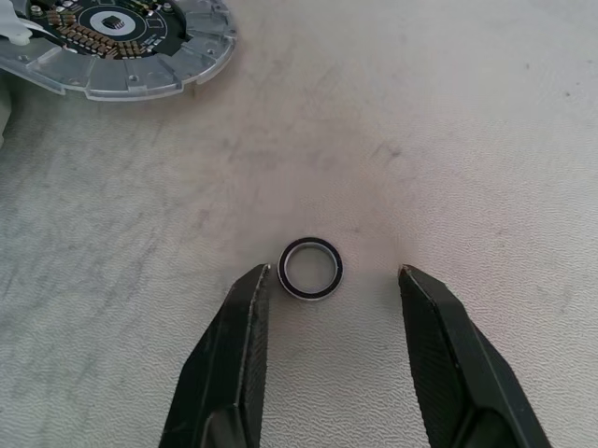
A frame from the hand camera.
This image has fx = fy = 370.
Q: Depth of the spot at pixel [58, 337] from the viewer?
A) 9.3 cm B) 4.2 cm C) 2.8 cm D) 6.3 cm
A: A
Q: I'd like the distance from the camera to the spot at pixel [102, 156].
A) 5.5 cm B) 53.7 cm C) 25.1 cm D) 11.7 cm
A: D
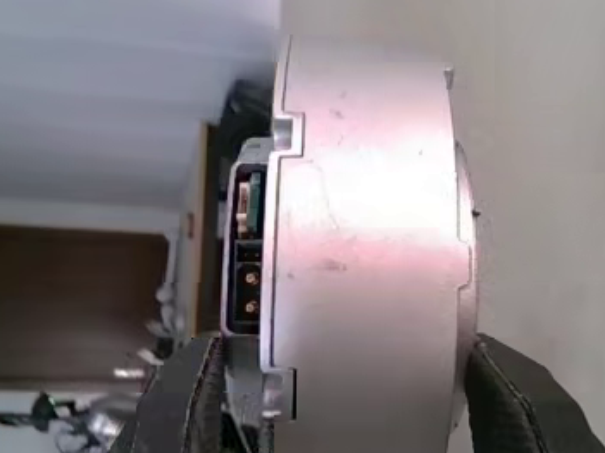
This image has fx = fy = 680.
Q: Depth of the spot at pixel [545, 376] from the viewer?
A) 16.4 cm B) 8.5 cm
A: B
Q: I'd like the distance from the camera to the spot at pixel [436, 130].
A) 10.0 cm B) 5.6 cm C) 3.1 cm
A: A
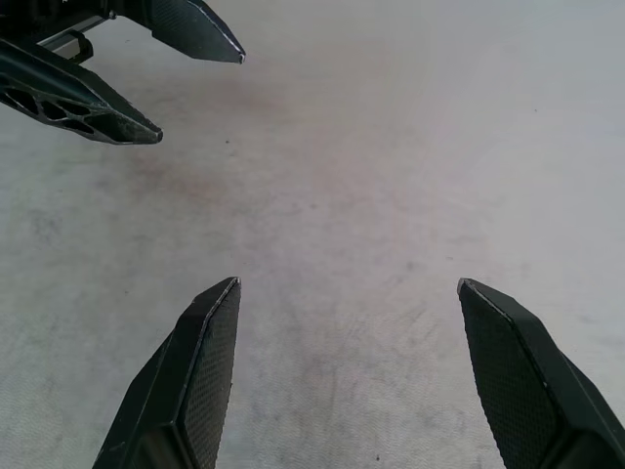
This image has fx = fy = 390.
Q: Depth of the spot at pixel [83, 179] from the viewer?
A) 19.0 cm B) 34.4 cm
A: A
Q: I'd like the distance from the camera to the spot at pixel [259, 272].
A) 8.3 cm B) 16.8 cm
A: B
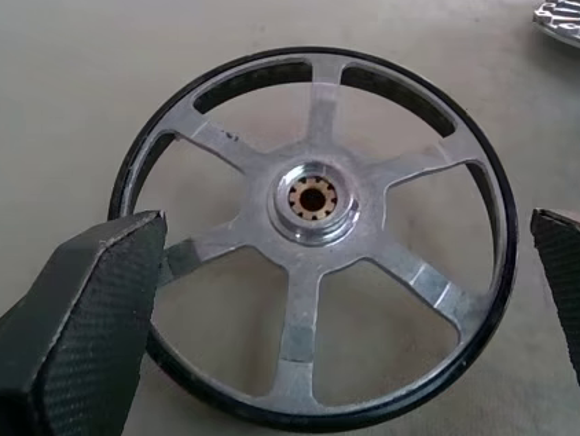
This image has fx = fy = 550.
Q: Depth of the spot at pixel [565, 92] from the viewer?
A) 86.0 cm B) 18.3 cm C) 39.6 cm
A: B
Q: I'd like the distance from the camera to the spot at pixel [217, 385].
A) 2.3 cm B) 10.2 cm C) 4.8 cm
A: B
